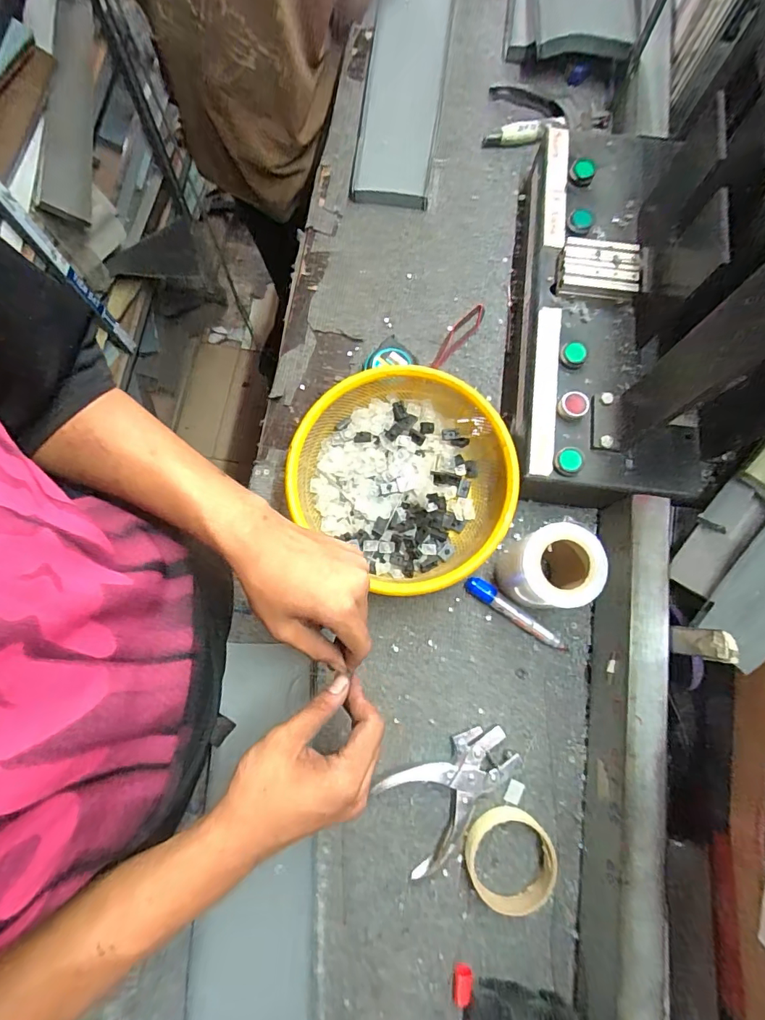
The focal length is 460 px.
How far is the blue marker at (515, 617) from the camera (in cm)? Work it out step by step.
Edge pixels: (466, 580), (566, 647)
Real span across the view ≈ 13.5 cm
Span in pixels = √((566 − 466)² + (647 − 580)²) = 120 px
Distance = focal length × real span / span in pixels = 460 × 13.5 / 120 = 51.8 cm
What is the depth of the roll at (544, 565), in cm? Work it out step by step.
Edge pixels: (494, 566), (608, 566)
Real span across the view ≈ 11.9 cm
Span in pixels = 608 − 494 = 114 px
Distance = focal length × real span / span in pixels = 460 × 11.9 / 114 = 48.0 cm
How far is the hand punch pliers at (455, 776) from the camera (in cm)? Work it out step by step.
Edge pixels: (378, 796), (497, 725)
Real span across the view ≈ 14.4 cm
Span in pixels = √((497 − 378)² + (796 − 725)²) = 139 px
Distance = focal length × real span / span in pixels = 460 × 14.4 / 139 = 47.7 cm
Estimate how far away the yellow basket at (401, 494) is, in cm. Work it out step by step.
Edge pixels: (283, 479), (519, 479)
Real span across the view ≈ 25.7 cm
Span in pixels = 519 − 283 = 236 px
Distance = focal length × real span / span in pixels = 460 × 25.7 / 236 = 50.1 cm
